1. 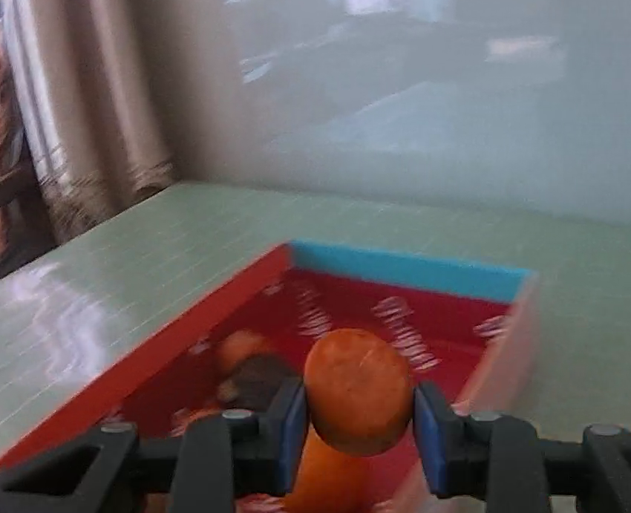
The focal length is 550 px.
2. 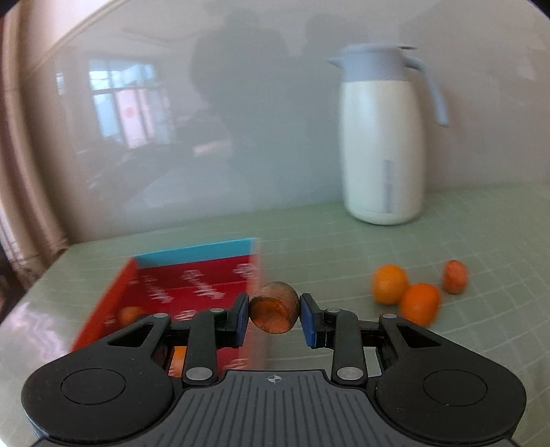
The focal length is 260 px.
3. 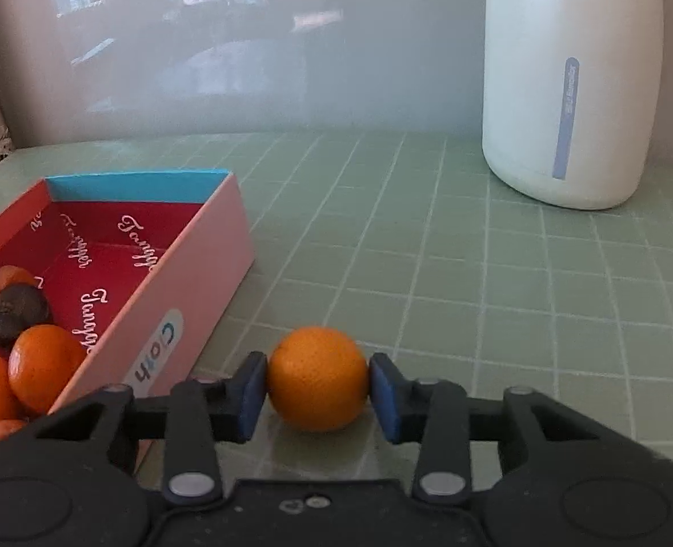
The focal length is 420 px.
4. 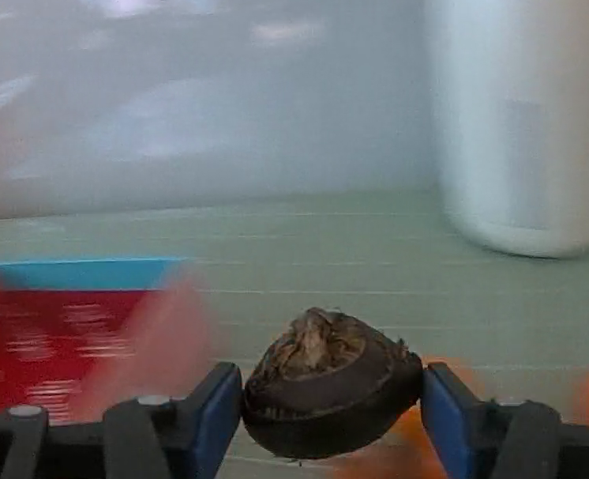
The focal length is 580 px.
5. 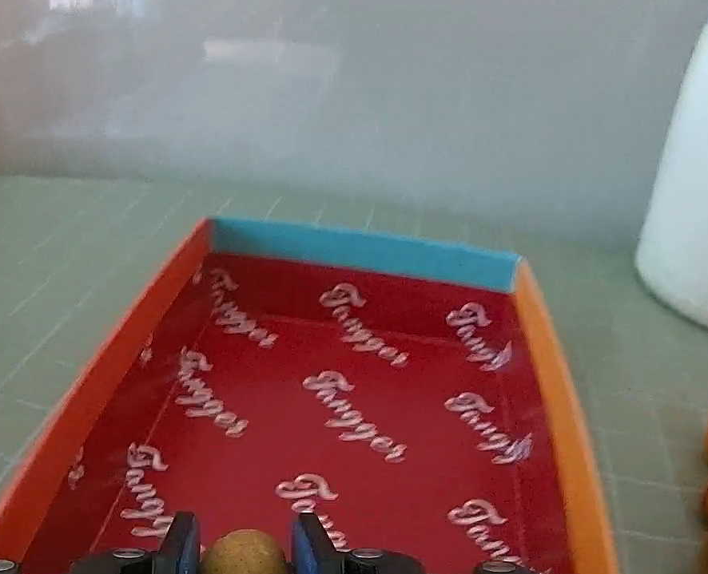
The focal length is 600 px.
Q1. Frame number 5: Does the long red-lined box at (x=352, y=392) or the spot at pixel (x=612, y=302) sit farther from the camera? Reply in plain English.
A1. Of the long red-lined box at (x=352, y=392) and the spot at pixel (x=612, y=302), the one farther from the camera is the spot at pixel (x=612, y=302).

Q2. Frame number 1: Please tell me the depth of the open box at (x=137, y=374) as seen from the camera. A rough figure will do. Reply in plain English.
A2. The depth of the open box at (x=137, y=374) is 27 centimetres.

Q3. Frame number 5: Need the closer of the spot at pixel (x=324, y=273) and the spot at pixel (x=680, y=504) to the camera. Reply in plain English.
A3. Out of the spot at pixel (x=324, y=273) and the spot at pixel (x=680, y=504), closest to the camera is the spot at pixel (x=680, y=504).

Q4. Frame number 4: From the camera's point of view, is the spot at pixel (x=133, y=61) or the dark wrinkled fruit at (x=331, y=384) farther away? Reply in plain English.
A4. Of the dark wrinkled fruit at (x=331, y=384) and the spot at pixel (x=133, y=61), the one with the larger depth is the spot at pixel (x=133, y=61).

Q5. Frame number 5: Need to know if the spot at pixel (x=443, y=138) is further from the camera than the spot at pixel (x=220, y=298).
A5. Yes.

